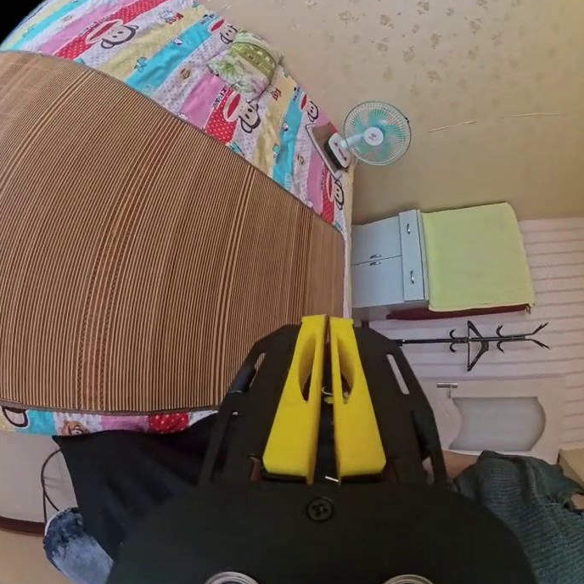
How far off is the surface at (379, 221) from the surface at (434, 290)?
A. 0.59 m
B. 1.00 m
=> B
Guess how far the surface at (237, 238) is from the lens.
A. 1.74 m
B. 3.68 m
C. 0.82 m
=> C
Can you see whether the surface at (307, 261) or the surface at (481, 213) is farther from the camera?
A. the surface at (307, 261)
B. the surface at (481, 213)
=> B
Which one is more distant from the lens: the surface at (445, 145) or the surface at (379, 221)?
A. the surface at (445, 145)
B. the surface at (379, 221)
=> B
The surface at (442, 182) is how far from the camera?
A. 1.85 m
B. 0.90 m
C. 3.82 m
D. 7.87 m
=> A
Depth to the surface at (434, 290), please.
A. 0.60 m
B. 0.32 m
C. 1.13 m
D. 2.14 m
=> D
